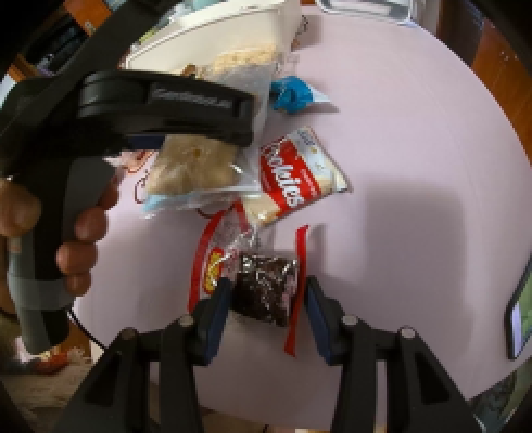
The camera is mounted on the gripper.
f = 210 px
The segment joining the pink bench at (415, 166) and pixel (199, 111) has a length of 164 millimeters.
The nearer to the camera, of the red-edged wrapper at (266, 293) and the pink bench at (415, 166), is the red-edged wrapper.
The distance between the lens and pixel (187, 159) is 140 millimeters.
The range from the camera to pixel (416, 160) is 132 millimeters.
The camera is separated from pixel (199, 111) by 74 millimeters.
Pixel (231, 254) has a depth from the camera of 124 millimeters.
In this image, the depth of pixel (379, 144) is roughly 143 millimeters.
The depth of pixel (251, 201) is 140 millimeters.
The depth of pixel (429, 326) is 98 millimeters.
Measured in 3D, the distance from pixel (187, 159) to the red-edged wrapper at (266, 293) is 112 millimeters.
